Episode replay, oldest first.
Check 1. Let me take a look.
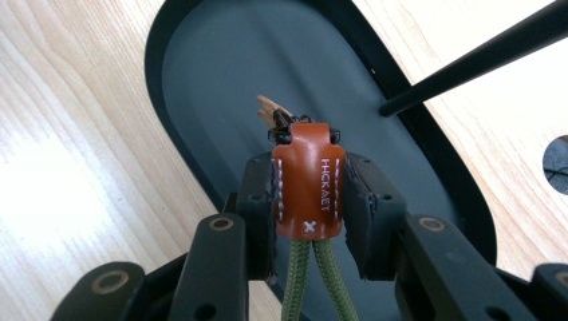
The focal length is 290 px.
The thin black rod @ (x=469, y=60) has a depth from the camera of one hundred thirty millimetres.
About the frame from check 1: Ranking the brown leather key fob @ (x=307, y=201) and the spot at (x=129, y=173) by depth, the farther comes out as the spot at (x=129, y=173).
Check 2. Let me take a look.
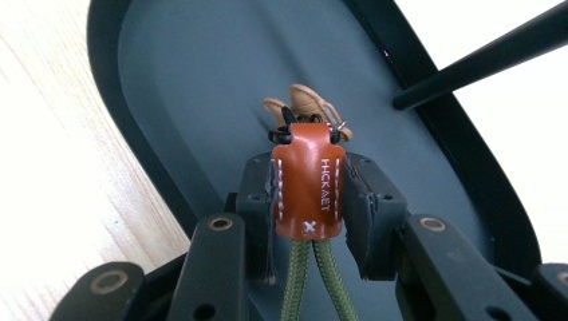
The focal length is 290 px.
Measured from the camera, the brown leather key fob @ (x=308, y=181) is eighty-one millimetres away.
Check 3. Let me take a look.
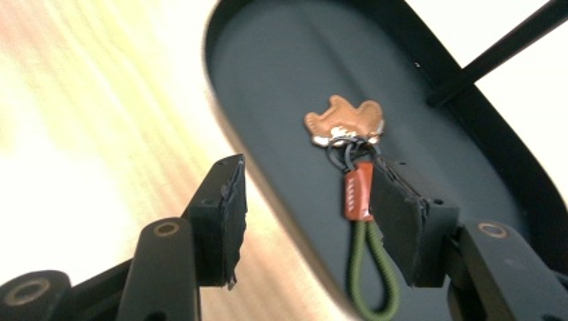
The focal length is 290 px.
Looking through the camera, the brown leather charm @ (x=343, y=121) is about two hundred sixteen millimetres away.
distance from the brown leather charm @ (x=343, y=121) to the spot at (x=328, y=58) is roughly fifty-four millimetres
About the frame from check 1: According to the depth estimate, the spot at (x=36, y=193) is two hundred five millimetres from the camera.
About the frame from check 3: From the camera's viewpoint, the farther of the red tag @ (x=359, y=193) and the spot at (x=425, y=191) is the red tag @ (x=359, y=193).
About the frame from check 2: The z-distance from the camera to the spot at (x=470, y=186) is one hundred seventy-five millimetres.
